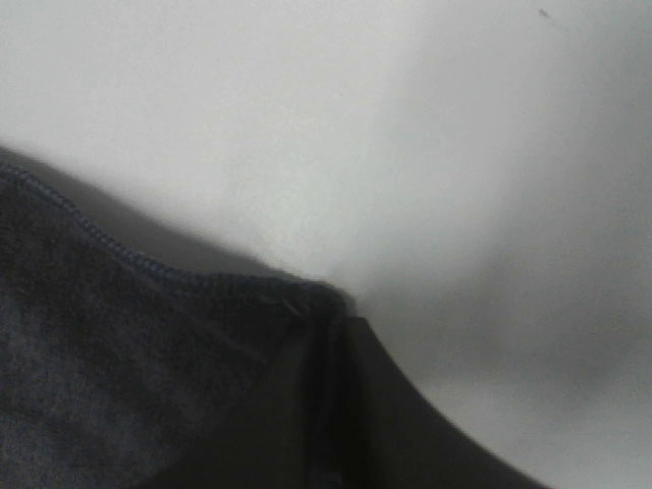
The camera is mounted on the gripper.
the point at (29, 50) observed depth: 12.7 centimeters.
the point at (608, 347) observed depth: 11.7 centimeters.
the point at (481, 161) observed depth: 11.4 centimeters.
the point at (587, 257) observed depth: 11.3 centimeters.
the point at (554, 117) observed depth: 10.9 centimeters.
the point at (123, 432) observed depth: 13.6 centimeters.
